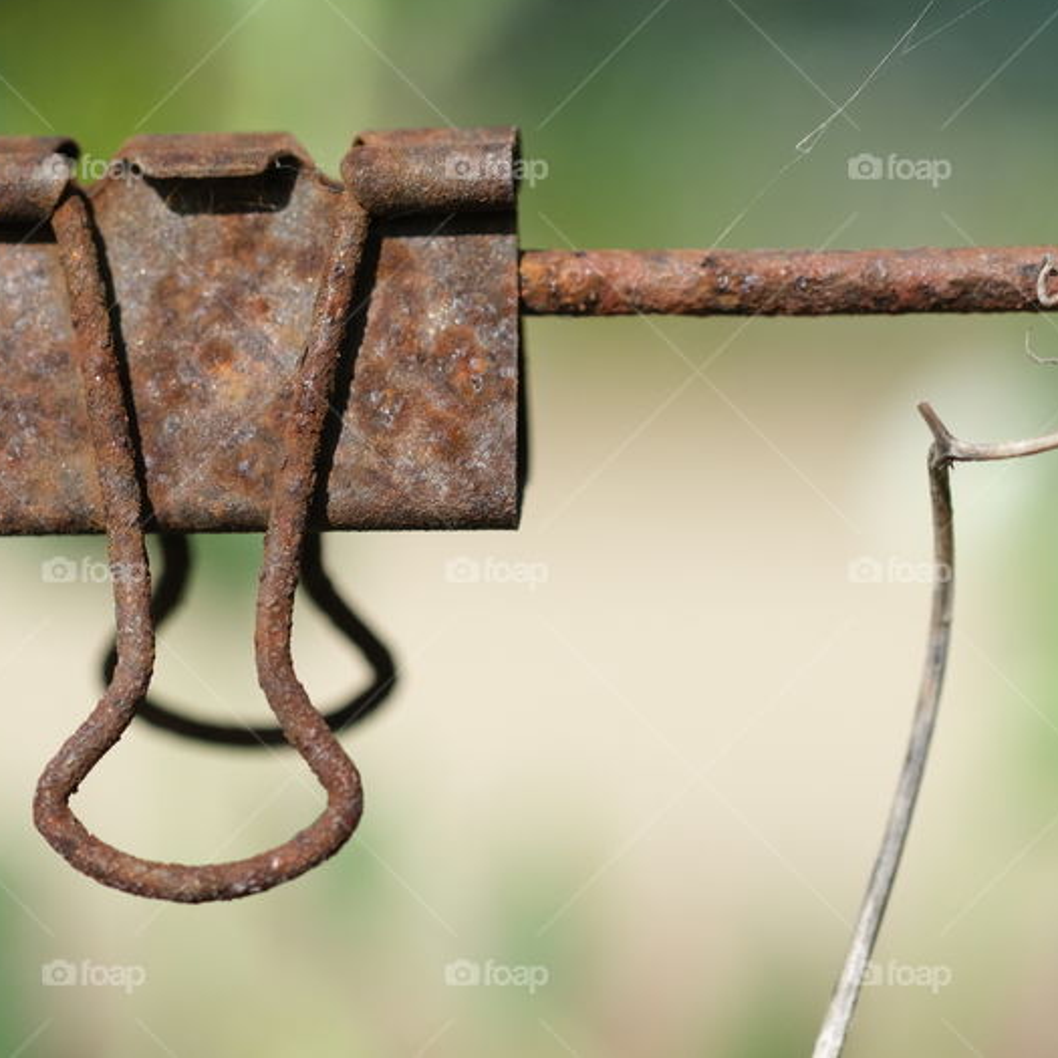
The rusted metal binder clip has a depth from the camera of 10 centimetres.
In this image, the depth of the looped wire handle at (138, 581) is roughly 9 centimetres.
